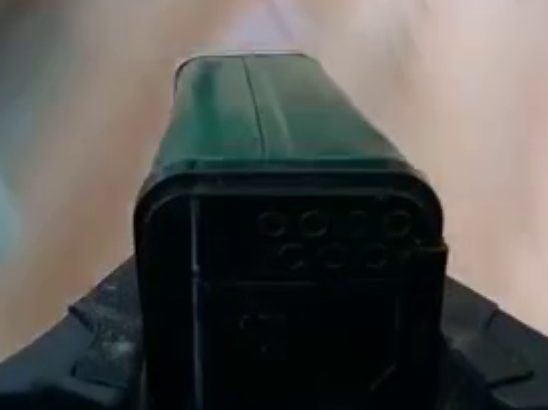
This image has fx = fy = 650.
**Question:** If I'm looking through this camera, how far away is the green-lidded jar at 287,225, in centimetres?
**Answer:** 6.9 centimetres

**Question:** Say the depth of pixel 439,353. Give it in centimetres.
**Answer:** 7.2 centimetres

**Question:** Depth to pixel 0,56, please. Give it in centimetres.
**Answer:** 31.5 centimetres

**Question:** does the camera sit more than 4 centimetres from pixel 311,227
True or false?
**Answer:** true

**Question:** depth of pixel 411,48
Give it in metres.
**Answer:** 0.353 metres

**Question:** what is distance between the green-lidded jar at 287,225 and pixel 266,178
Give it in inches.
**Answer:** 0.2 inches

